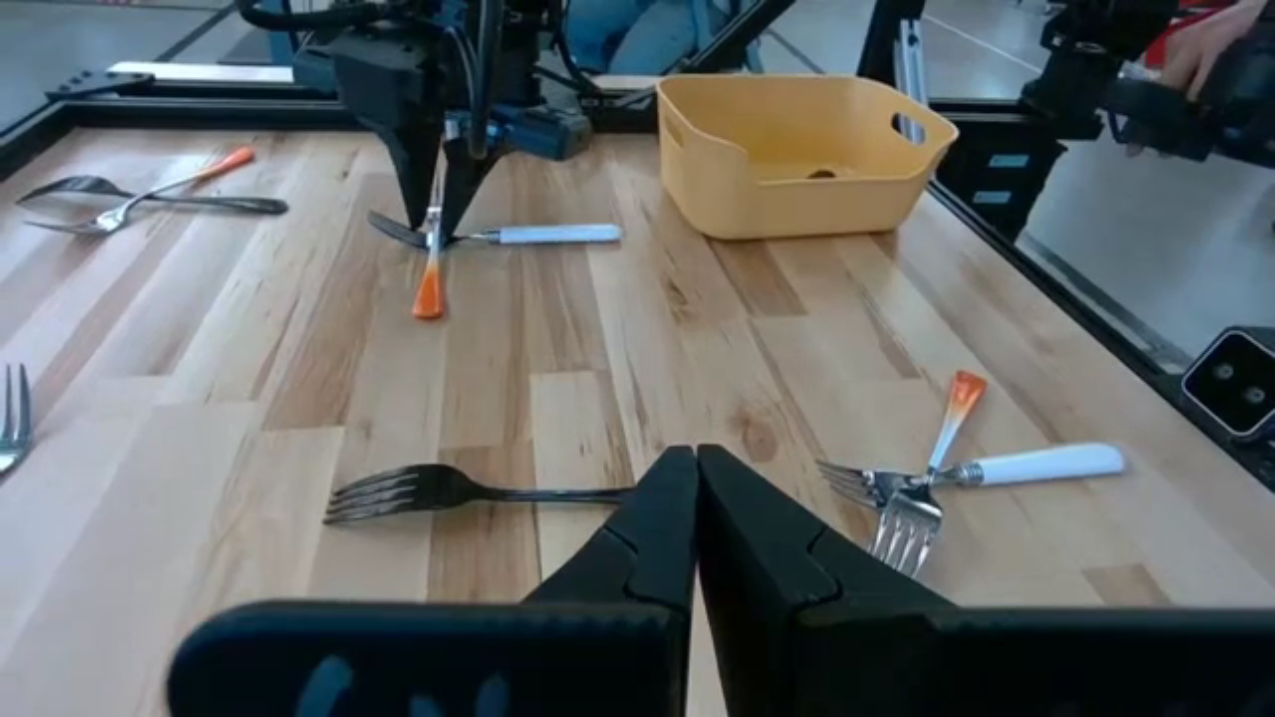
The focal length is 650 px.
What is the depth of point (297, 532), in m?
0.259
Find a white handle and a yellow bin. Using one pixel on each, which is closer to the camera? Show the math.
White handle: at (1086, 459), depth: about 31.8 cm
Yellow bin: at (789, 162), depth: about 57.4 cm
Comparison: 31.8 < 57.4
Closer to the camera: white handle
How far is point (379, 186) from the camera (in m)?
0.502
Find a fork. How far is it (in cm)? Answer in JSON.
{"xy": [427, 486], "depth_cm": 27.1}
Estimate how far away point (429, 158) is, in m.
0.414
